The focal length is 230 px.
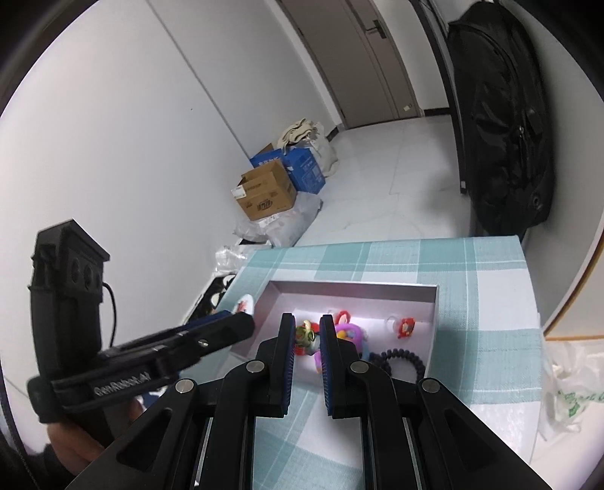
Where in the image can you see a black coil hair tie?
[400, 360]

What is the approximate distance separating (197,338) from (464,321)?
0.749 feet

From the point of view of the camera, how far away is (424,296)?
0.589 ft

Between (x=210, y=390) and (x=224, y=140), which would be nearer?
(x=210, y=390)

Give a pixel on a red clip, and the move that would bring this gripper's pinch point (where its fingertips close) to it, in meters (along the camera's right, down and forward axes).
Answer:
(407, 325), offset (0.092, 0.024, 0.070)

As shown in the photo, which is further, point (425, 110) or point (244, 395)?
point (425, 110)

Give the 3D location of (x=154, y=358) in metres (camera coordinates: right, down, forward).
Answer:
(-0.069, 0.044, 0.081)

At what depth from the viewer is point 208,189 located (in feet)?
3.568

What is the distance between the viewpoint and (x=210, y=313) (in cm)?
102.5

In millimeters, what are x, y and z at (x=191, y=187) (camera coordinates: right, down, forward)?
(-575, -363, 1009)

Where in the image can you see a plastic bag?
[570, 392]

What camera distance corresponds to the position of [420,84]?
1.513 metres

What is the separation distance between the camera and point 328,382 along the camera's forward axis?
0.244 feet

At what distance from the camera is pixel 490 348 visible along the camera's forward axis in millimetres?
153

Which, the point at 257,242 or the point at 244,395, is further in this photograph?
the point at 257,242

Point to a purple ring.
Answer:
(355, 329)

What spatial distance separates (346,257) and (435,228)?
2.277 ft

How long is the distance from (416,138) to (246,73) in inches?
53.13

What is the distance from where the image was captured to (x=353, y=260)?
1.043ft

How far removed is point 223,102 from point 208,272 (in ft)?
3.286

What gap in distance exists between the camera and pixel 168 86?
2.538ft
